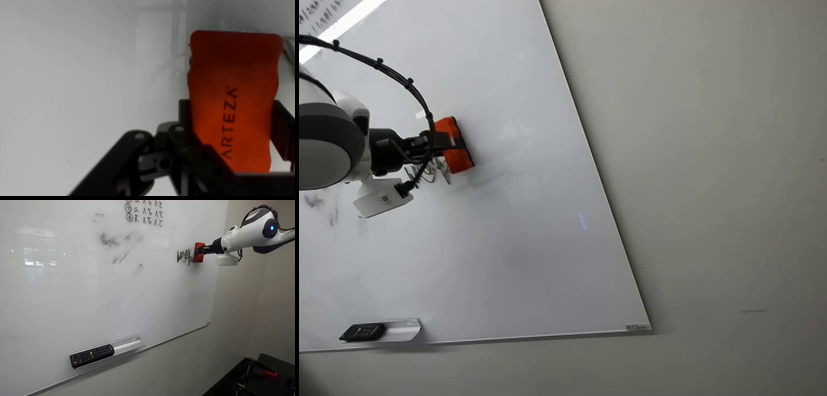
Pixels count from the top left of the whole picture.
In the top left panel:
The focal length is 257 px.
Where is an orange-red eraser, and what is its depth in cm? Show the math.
Location: (235, 65)
Endpoints: (190, 99), (271, 104)
Apparent span = sqrt((271 - 190)^2 + (104 - 99)^2) = 81 px
True span: about 4.8 cm
Distance from the camera = focal length * true span / apparent span = 257 * 4.8 / 81 = 15.2 cm
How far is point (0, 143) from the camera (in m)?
0.227
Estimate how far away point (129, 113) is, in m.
0.200
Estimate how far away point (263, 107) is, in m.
0.151
